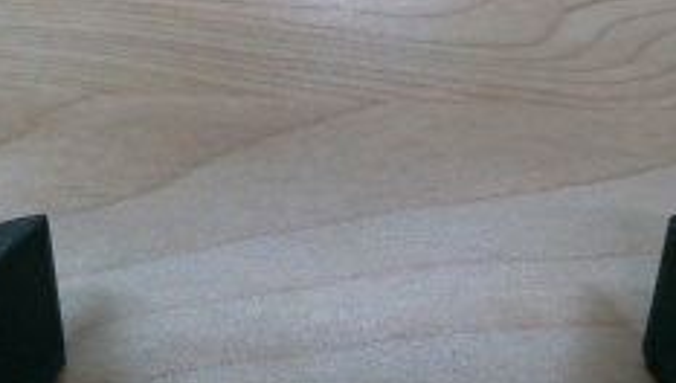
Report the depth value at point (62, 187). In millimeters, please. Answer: About 108 millimeters.
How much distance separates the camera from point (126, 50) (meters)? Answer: About 0.123 meters.
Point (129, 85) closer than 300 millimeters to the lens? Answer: Yep.
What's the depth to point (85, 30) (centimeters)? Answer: About 12.5 centimeters.
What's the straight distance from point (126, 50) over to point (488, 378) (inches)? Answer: About 3.5 inches.
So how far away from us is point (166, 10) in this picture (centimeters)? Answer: About 12.9 centimeters.
